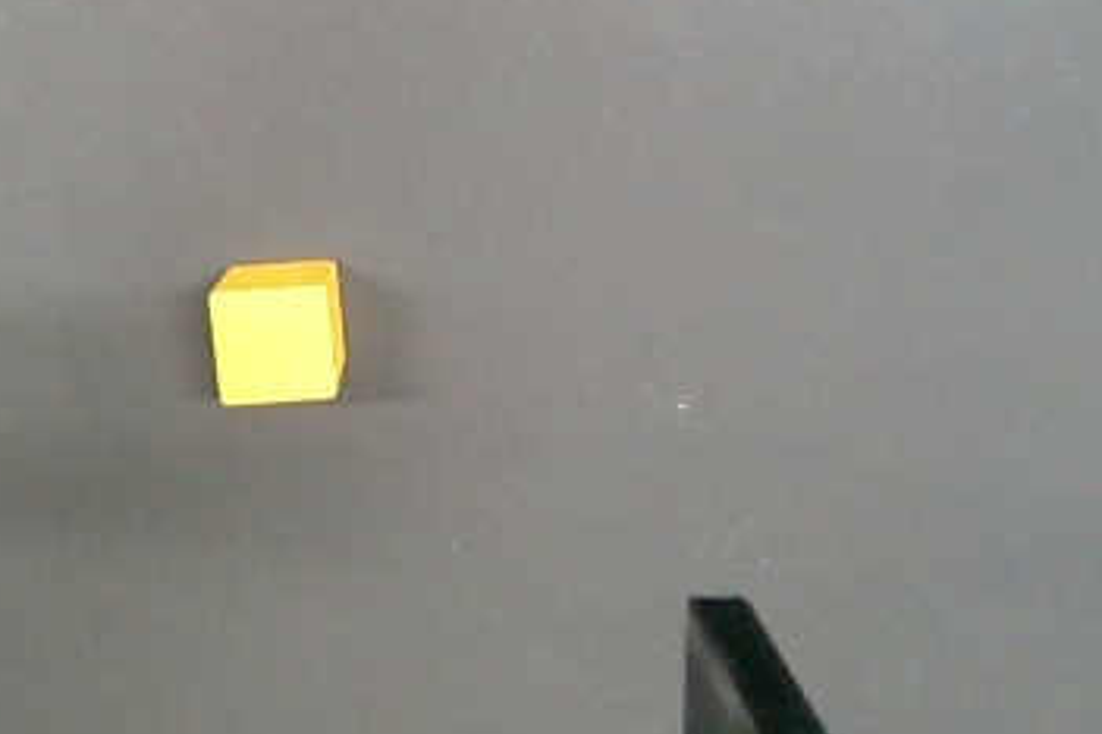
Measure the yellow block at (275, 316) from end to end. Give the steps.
Actual span: about 6.0 cm
Endpoints: (272, 266), (282, 404)
Span in pixels = sqrt((282 - 272)^2 + (404 - 266)^2) = 138 px
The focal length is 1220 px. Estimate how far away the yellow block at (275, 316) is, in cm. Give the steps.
Depth = focal length * actual span / span in pixels = 1220 * 6.0 / 138 = 53.0 cm
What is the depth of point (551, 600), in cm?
58.0
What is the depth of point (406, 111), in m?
0.542
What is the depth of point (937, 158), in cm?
53.7
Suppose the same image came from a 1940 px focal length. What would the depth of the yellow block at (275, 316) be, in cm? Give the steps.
Depth = focal length * actual span / span in pixels = 1940 * 6.0 / 138 = 84.3 cm
